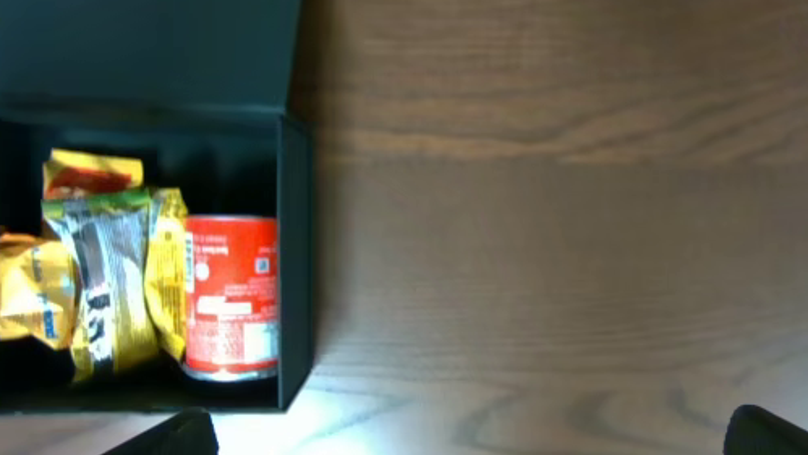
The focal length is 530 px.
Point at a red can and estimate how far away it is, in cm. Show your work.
Location: (232, 242)
Edge pixels: (231, 217), (231, 381)
Size in pixels = 381 − 217 = 164 px
True size ≈ 10.1 cm
Distance = focal length × true size ÷ size in pixels = 530 × 10.1 ÷ 164 = 32.6 cm
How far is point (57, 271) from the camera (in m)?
0.320
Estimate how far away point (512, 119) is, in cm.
39.3
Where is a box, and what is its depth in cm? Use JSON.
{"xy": [117, 60], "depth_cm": 29.6}
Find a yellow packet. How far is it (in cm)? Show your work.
Location: (31, 259)
Edge pixels: (31, 237), (31, 334)
Size in pixels = 334 − 237 = 97 px
True size ≈ 6.0 cm
Distance = focal length × true size ÷ size in pixels = 530 × 6.0 ÷ 97 = 32.8 cm
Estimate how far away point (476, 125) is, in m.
0.392
